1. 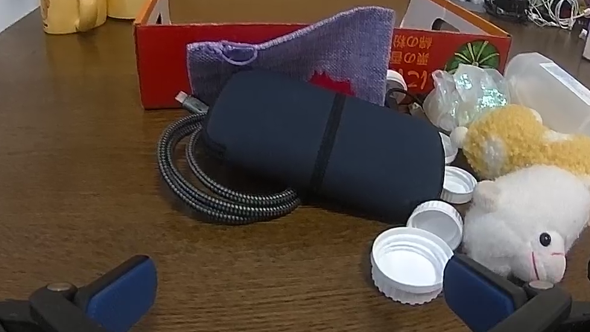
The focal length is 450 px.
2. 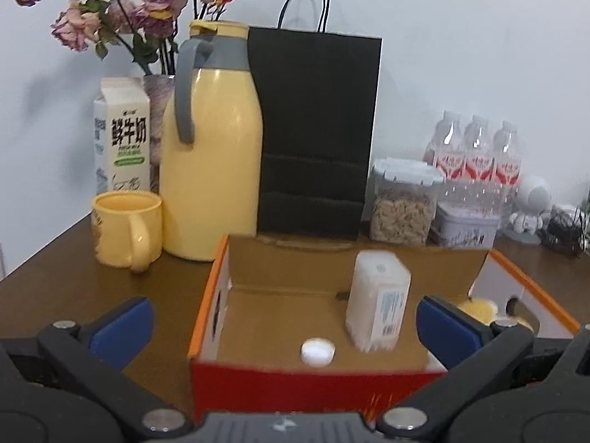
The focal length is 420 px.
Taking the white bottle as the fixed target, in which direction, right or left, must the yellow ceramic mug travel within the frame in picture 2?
Right
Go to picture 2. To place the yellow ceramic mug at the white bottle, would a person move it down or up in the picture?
Down
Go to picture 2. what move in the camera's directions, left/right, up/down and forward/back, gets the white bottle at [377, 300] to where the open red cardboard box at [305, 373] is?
Left by 7.0cm, down by 1.7cm and back by 11.6cm
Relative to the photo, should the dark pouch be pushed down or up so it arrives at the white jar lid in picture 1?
Down
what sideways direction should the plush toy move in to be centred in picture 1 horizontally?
Left
